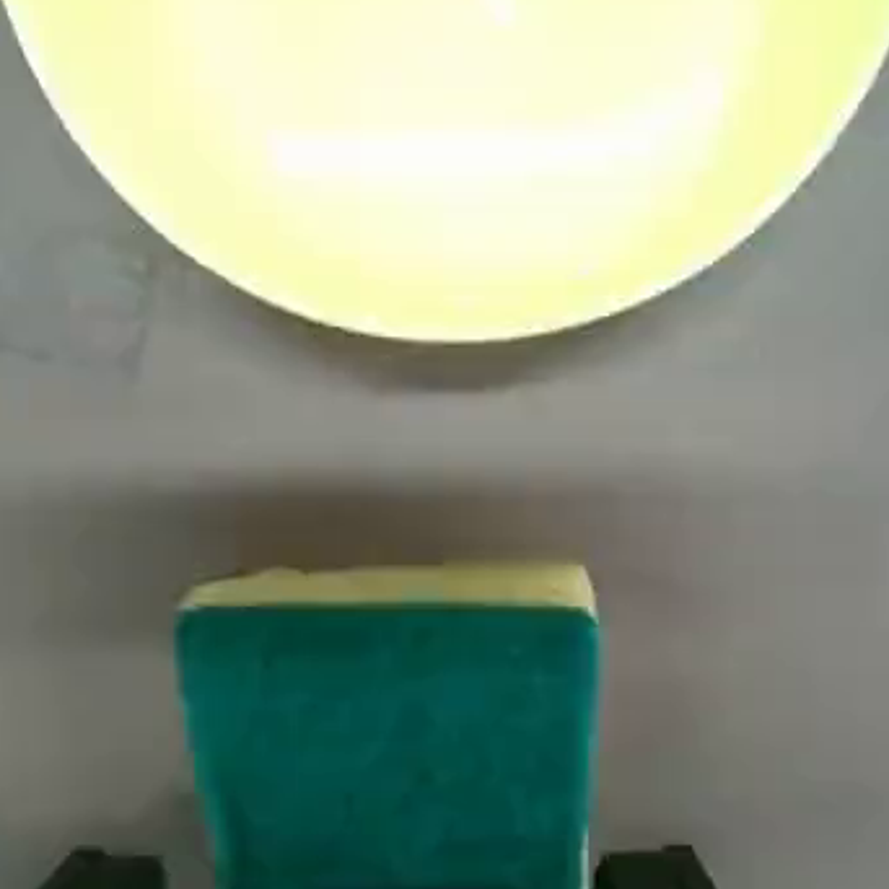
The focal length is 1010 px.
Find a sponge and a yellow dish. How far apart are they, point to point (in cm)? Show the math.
Sponge: at (387, 719), depth ≈ 16.0 cm
Yellow dish: at (423, 130), depth ≈ 16.7 cm
Gap across the image ≈ 9.7 cm
Depth gap = 16.7 - 16.0 = 0.7 cm
Distance = √(gap across the image² + depth gap²) = √(9.7² + 0.7²) = 9.7 cm
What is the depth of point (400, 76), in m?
0.166
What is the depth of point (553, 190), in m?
0.168
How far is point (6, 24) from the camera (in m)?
0.168
